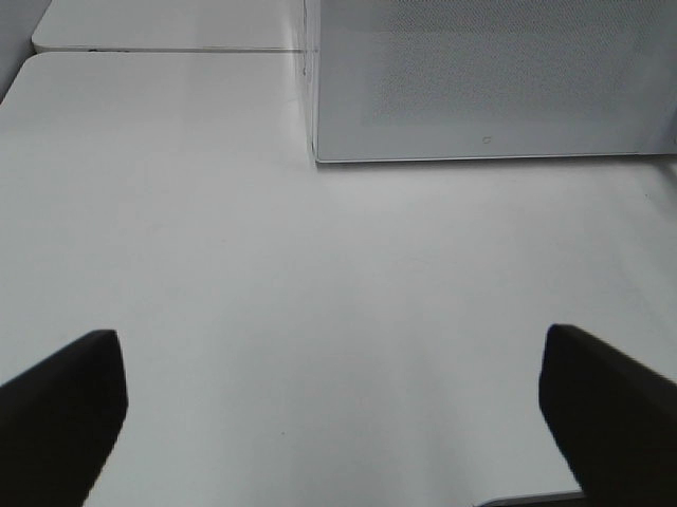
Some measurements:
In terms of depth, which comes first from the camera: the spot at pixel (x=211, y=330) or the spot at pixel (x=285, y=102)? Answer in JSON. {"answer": "spot at pixel (x=211, y=330)"}
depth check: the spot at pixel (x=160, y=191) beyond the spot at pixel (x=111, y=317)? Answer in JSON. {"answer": true}
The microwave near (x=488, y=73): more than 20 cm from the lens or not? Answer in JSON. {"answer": true}
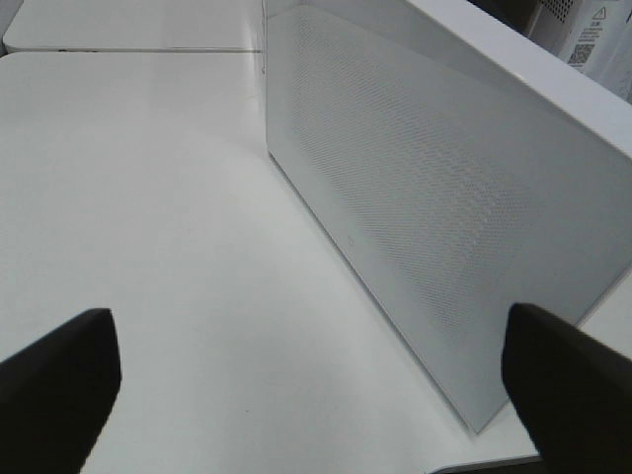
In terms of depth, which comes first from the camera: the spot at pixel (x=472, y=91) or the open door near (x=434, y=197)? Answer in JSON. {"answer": "spot at pixel (x=472, y=91)"}
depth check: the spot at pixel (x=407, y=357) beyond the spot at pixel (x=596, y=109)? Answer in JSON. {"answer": true}
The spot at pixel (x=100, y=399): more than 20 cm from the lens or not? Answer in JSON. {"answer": false}
